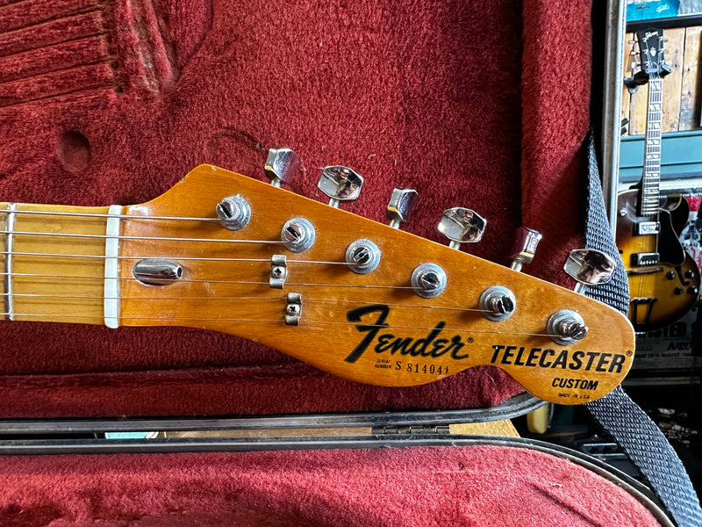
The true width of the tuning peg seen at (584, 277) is 1.5 cm.
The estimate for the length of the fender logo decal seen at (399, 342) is 4.4 cm.
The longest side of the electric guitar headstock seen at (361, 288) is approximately 18.0 cm.
